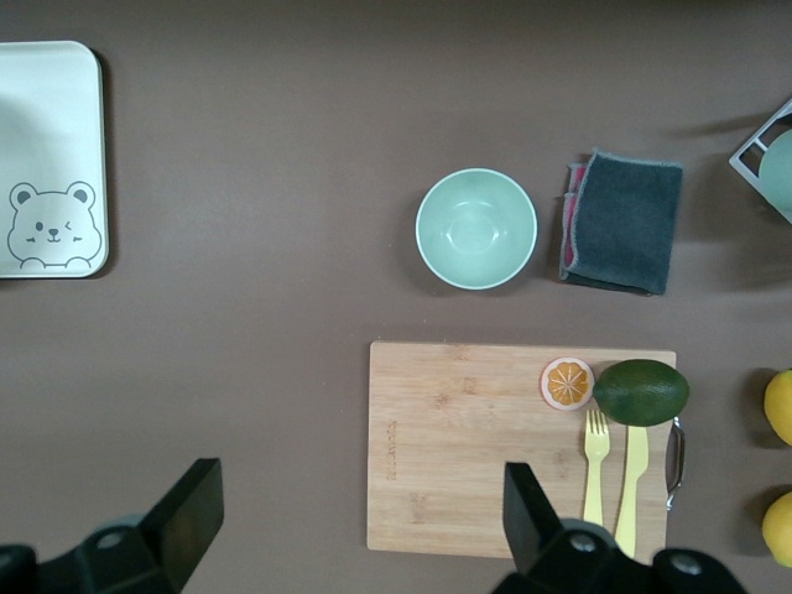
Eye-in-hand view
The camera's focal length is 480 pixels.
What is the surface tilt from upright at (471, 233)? 85 degrees
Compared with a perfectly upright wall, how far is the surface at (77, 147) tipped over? 89 degrees
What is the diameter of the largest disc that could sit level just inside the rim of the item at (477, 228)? 111 mm
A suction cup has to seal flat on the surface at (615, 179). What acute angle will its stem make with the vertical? 8 degrees
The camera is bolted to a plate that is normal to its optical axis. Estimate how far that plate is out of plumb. 85 degrees
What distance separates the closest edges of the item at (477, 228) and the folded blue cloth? 35 mm
